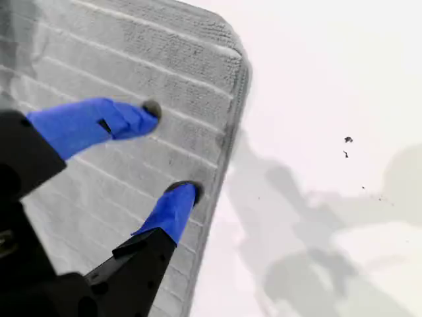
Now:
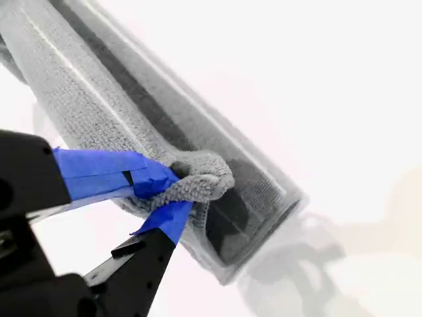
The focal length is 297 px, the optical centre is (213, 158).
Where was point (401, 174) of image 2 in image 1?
[297, 246]
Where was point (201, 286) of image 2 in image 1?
out of view
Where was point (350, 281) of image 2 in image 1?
out of view
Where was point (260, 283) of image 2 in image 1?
out of view
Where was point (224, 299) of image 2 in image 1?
out of view
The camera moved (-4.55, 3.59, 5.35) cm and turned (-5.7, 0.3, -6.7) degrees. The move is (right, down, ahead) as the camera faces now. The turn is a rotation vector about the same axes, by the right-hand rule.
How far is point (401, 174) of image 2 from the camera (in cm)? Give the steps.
Match in image 1: (297, 246)
Lens distortion: small
With the camera's turn undone = (297, 246) rotated by (5.7, -0.3, 6.7) degrees = (284, 223)
Disparity in x = 284 - 401 = -117 px
Pixels from centre = 284 - 213 = 71 px
Depth = (focal length · move right - pixels from centre · move ahead) / disparity = (297 · (-4.55) - 71 · 5.35) / (-117) = (-1351.35 - 379.85) / (-117) = -1731.2 / (-117) = 14.8 cm
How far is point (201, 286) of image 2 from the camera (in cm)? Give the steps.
Match in image 1: out of view, so can't triangulate
Depth ≈ 24.4 cm
